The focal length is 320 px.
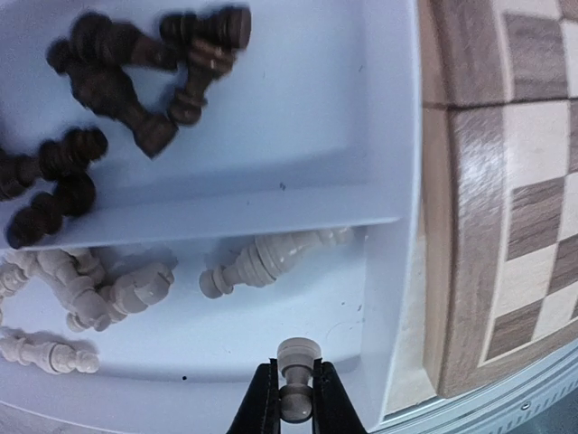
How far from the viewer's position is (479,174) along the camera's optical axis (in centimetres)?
8.8

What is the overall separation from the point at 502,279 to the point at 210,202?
0.115 m

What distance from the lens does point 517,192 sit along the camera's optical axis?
91 mm

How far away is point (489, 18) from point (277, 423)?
0.123 m

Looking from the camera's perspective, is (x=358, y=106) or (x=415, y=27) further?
(x=358, y=106)

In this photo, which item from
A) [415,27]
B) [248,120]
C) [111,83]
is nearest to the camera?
[415,27]

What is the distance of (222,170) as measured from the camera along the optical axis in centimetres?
10.8

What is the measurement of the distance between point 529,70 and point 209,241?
0.130m

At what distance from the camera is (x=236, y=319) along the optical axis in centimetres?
13.4

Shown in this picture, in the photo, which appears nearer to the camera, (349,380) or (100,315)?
(100,315)

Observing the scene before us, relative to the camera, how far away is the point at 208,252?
12.1 cm

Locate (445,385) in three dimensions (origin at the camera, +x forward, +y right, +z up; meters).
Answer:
(0.130, 0.077, -0.083)

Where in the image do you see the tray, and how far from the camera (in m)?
(390, 181), 0.091 m

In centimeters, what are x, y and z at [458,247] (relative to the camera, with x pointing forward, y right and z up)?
(9.9, 5.8, -1.0)

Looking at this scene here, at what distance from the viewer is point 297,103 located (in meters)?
0.101

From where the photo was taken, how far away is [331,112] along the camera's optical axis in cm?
10.2

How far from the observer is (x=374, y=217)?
85 millimetres

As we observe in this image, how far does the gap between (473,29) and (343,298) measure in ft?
0.368
